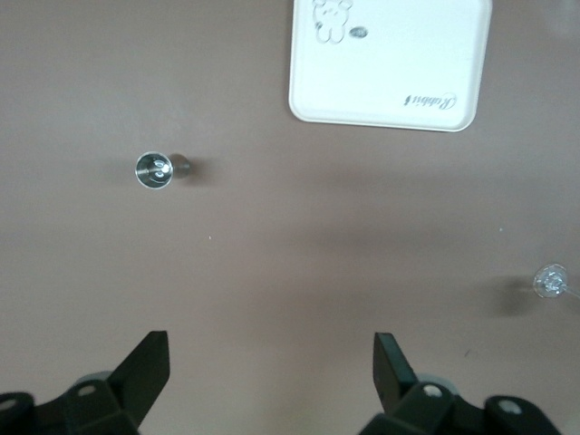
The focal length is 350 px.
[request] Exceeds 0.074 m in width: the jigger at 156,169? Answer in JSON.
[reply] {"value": false}
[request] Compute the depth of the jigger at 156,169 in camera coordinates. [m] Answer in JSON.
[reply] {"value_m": 0.459}
